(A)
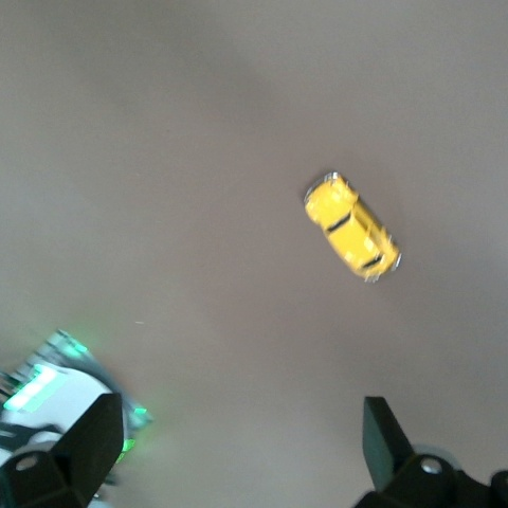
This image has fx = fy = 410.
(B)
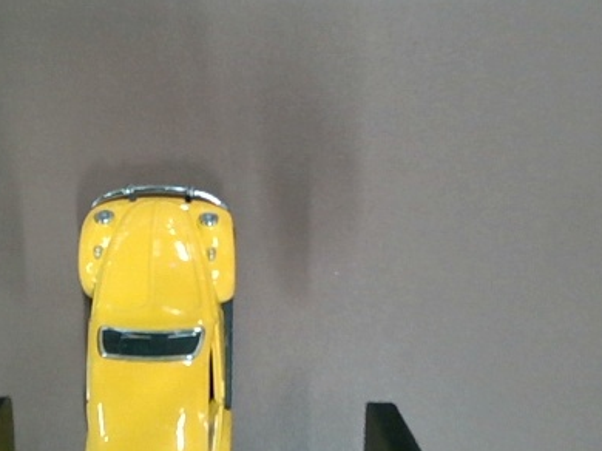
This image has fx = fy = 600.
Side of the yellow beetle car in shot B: left.
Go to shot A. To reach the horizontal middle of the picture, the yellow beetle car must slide left.
